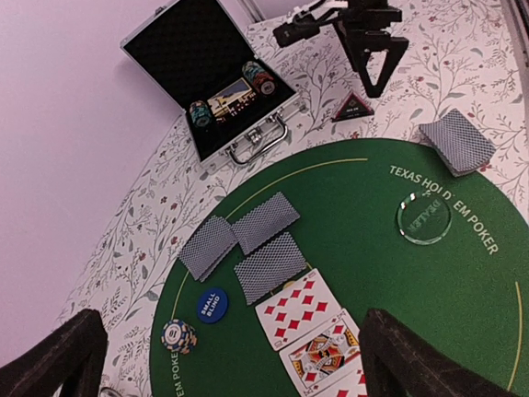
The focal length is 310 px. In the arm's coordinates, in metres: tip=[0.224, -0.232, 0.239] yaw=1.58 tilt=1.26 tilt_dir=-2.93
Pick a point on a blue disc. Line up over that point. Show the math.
Blue disc: pixel (212, 304)
Where the gripper would land: (360, 372)
Gap right in the image ≈ -0.169 m
Gap up in the image ≈ 0.110 m
Image right, in the arm's axes = (cos(yaw), sin(yaw)) = (cos(1.58), sin(1.58)) = (-0.009, 1.000)
Image up, in the arm's axes = (-sin(yaw), cos(yaw)) = (-1.000, -0.009)
Move = gap right × image right + gap up × image up = -0.169 × (-0.009, 1.000) + 0.110 × (-1.000, -0.009) = (-0.108, -0.170) m
New position = tip + move = (0.224, -0.232) + (-0.108, -0.170) = (0.116, -0.402) m
Length of the move = √((-0.108)² + (-0.170)²) = 0.201 m
Lined up before moving (within 0.02 m)? 0.201 ≥ 0.02, so no
